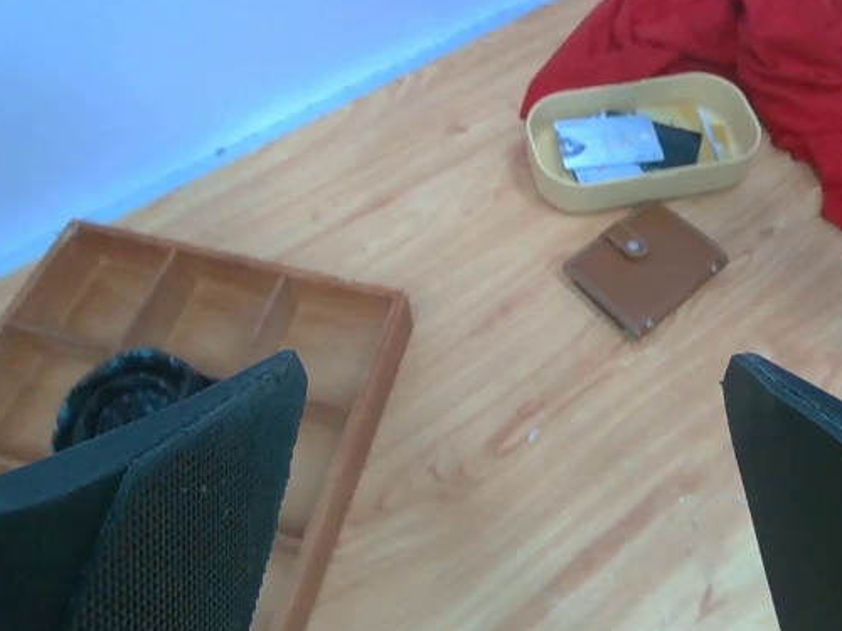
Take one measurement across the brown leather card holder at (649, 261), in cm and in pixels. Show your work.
True size ~ 8.1 cm
Opposite edges: (612, 225), (681, 304)
Size in the image = sqrt((681 - 612)**2 + (304 - 225)**2) = 105 px
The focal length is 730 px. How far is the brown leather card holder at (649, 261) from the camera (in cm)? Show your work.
Depth = focal length * true size / size in the image = 730 * 8.1 / 105 = 56.3 cm
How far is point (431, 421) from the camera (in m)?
0.50
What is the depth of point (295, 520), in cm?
45.4
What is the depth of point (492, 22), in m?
0.74
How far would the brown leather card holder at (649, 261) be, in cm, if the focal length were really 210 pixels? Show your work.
Depth = focal length * true size / size in the image = 210 * 8.1 / 105 = 16.2 cm
